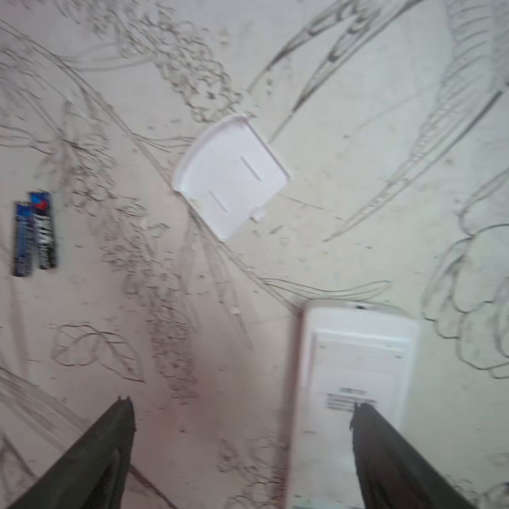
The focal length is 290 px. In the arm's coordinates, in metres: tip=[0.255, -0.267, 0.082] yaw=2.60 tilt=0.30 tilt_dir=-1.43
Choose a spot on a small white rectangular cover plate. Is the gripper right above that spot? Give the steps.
Small white rectangular cover plate: at (230, 175)
Going straight down, the gripper lands at: (264, 317)
Offset right in the image ≈ -0.018 m
Offset up in the image ≈ 0.073 m
Image right, in the arm's axes = (cos(yaw), sin(yaw)) = (cos(2.60), sin(2.60)) = (-0.857, 0.516)
Image up, in the arm's axes = (-sin(yaw), cos(yaw)) = (-0.516, -0.857)
Move = offset right · image right + offset up · image up = -0.018 · (-0.857, 0.516) + 0.073 · (-0.516, -0.857) = (-0.022, -0.072) m
New position = tip + move = (0.255, -0.267) + (-0.022, -0.072) = (0.233, -0.339) m
Distance to move = √((-0.022)² + (-0.072)²) = 0.075 m
Lined up (within 0.02 m)? 0.075 ≥ 0.02, so no
